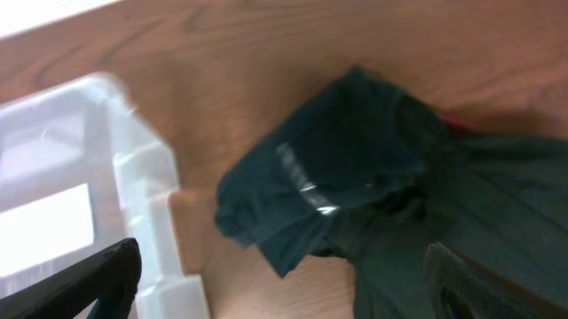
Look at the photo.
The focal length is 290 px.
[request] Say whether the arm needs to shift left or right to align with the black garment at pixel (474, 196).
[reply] Looks like right.
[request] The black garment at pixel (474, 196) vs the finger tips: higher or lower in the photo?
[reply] The black garment at pixel (474, 196) is higher in the photo.
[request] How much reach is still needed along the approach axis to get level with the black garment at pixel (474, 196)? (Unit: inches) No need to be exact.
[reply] Around 7 in forward.
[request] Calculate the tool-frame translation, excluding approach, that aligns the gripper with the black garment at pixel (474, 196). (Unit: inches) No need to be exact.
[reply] It's 8 in right and 4 in down in the gripper's frame.
